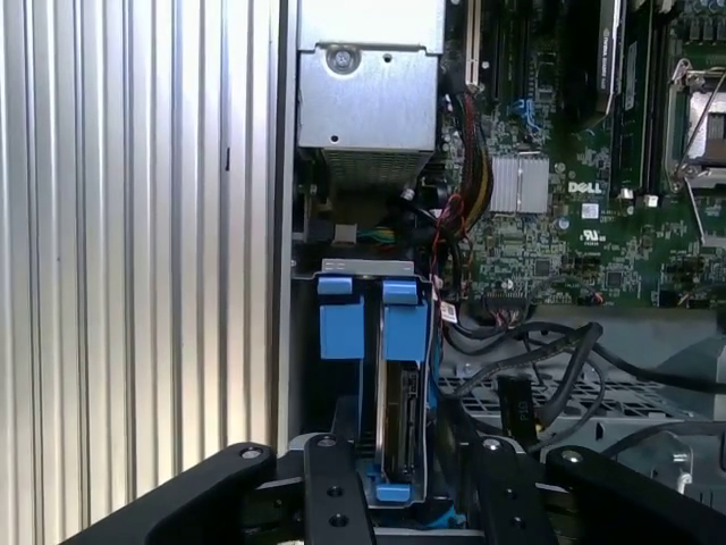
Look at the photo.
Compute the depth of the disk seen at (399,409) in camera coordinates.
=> 8.8 in
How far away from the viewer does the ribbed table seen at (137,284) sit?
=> 14.4 in
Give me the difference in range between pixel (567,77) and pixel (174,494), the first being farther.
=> 9.0 in
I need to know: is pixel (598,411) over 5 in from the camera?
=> yes
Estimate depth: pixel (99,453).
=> 14.6 in
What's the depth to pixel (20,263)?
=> 14.3 in
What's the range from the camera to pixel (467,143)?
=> 10.9 in
